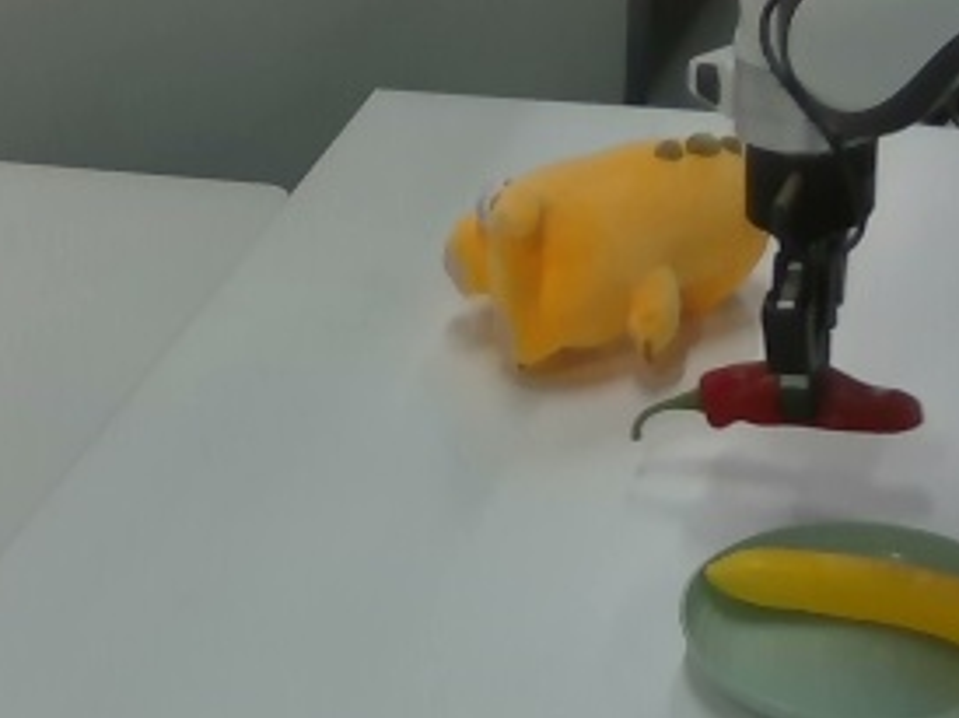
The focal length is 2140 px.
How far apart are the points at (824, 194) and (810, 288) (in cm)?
5.9
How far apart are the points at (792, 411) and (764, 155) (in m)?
0.163
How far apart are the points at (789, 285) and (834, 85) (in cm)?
19.9
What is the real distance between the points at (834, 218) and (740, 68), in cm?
10.3
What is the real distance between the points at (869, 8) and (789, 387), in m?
0.310
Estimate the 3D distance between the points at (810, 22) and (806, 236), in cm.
19.9
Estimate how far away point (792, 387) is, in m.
1.303
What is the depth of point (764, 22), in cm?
117.2
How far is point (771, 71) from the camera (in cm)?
118.2
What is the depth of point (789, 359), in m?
1.276
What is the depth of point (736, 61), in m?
1.202
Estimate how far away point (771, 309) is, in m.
1.240
